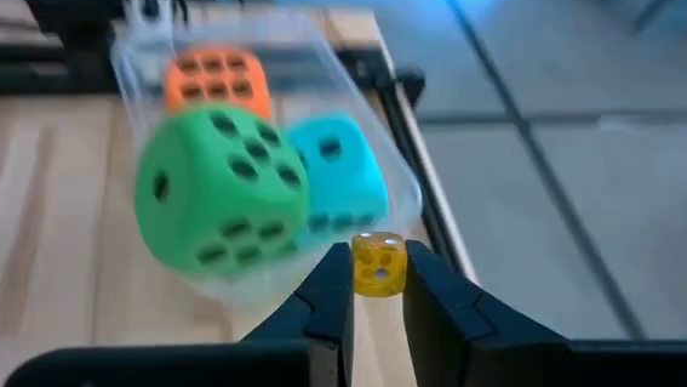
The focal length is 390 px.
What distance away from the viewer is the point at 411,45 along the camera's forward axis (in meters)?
2.046

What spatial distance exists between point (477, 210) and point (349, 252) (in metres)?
1.558

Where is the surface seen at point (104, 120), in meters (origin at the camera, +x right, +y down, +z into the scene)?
(-0.283, -0.086, 0.467)

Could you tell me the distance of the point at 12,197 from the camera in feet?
1.309

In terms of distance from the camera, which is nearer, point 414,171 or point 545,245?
point 414,171

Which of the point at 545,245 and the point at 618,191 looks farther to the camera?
the point at 618,191

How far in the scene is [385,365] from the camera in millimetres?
381

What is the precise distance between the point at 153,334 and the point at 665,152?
2478 millimetres

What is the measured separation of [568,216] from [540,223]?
0.155 meters

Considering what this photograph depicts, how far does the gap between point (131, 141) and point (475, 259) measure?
125.9cm

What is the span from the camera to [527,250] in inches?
59.41

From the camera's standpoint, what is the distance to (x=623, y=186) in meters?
1.802

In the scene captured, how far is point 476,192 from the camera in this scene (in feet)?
5.274

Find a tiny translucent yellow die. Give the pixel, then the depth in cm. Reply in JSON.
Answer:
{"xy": [378, 265], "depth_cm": 9.6}

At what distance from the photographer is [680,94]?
7.517 ft

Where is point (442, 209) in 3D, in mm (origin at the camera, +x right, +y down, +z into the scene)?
(120, 19, 475)

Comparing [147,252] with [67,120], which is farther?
[67,120]

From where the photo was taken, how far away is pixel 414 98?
60.1 centimetres
